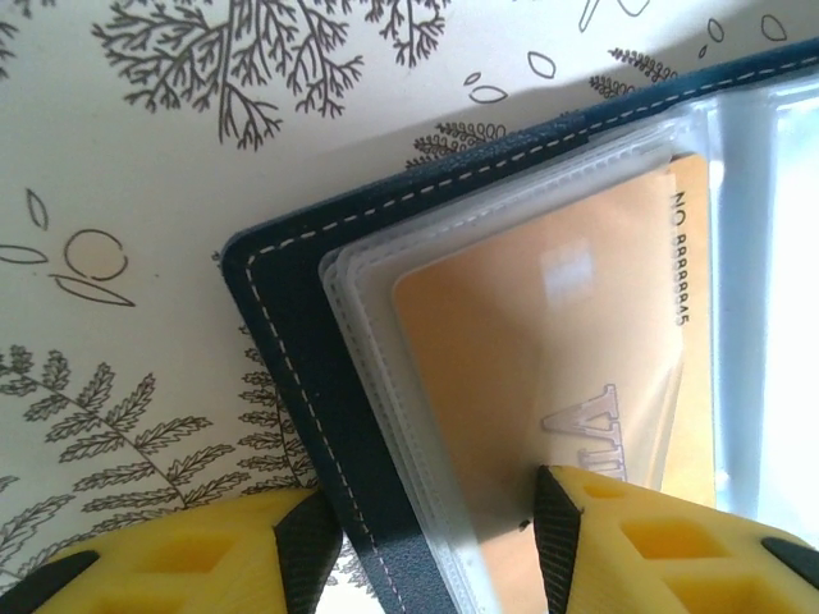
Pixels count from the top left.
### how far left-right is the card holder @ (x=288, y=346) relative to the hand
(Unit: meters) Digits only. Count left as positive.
0.020

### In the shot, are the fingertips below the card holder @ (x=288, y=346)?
yes

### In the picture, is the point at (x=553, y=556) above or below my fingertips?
below

